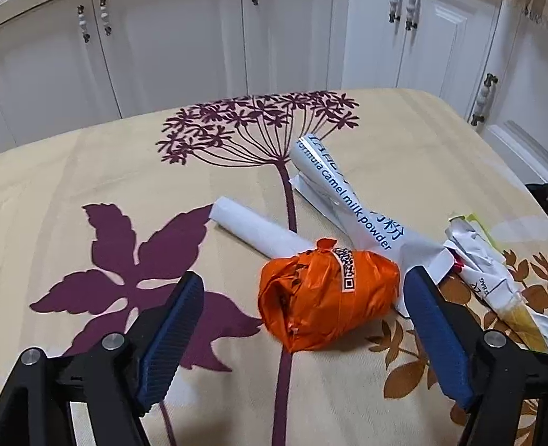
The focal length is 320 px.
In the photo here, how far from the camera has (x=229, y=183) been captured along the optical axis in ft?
0.67

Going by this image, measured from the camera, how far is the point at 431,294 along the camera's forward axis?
0.304 feet

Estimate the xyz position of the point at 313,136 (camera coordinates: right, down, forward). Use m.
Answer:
(0.021, -0.045, 0.163)

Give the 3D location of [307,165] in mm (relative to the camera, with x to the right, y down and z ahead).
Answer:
(17, -30, 162)

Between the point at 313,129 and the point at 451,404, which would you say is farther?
the point at 313,129

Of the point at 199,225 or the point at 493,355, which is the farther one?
the point at 199,225

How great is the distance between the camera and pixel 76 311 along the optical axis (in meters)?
0.15

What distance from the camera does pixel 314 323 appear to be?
116mm

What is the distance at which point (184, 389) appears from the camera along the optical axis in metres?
0.12

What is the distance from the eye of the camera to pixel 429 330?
88mm

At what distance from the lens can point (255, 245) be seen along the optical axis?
167 mm

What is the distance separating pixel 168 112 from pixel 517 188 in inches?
11.74

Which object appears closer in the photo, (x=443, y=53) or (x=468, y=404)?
(x=468, y=404)

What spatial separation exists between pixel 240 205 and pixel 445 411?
0.487 feet

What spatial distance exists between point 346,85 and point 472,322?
3.672 feet

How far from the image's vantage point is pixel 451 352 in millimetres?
72

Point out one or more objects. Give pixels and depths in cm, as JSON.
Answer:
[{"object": "floral-clothed table", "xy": [39, 208], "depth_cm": 19.8}]

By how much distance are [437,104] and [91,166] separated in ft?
1.03
